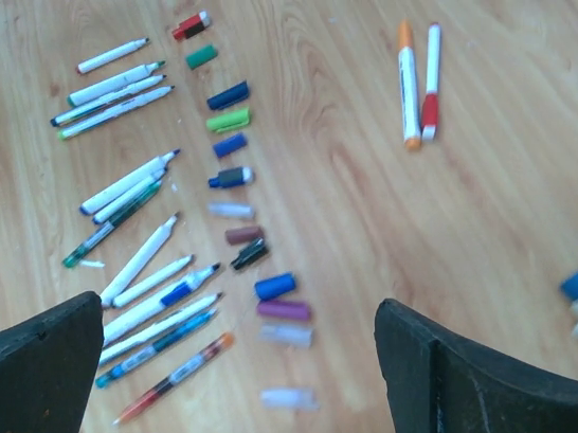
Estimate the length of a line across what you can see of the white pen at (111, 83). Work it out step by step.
Actual size ≈ 10.8 cm
Edge pixels: (69, 101), (164, 63)
Size in the image = sqrt((164 - 69)^2 + (101 - 63)^2) = 102 px
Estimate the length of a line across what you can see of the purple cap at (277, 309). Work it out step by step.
Actual size ≈ 4.3 cm
Edge pixels: (256, 308), (310, 312)
Size in the image = sqrt((310 - 256)^2 + (312 - 308)^2) = 54 px
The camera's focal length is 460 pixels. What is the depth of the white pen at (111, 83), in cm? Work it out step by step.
Depth = focal length * actual size / size in the image = 460 * 10.8 / 102 = 48.7 cm
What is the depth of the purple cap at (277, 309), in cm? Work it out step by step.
Depth = focal length * actual size / size in the image = 460 * 4.3 / 54 = 36.6 cm
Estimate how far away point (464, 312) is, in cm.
33.6
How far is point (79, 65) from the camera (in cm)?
48.4
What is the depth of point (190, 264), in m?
0.400
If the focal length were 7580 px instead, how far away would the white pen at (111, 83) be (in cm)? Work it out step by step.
Depth = focal length * actual size / size in the image = 7580 * 10.8 / 102 = 802.6 cm
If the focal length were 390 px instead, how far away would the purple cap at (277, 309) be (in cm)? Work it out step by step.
Depth = focal length * actual size / size in the image = 390 * 4.3 / 54 = 31.1 cm
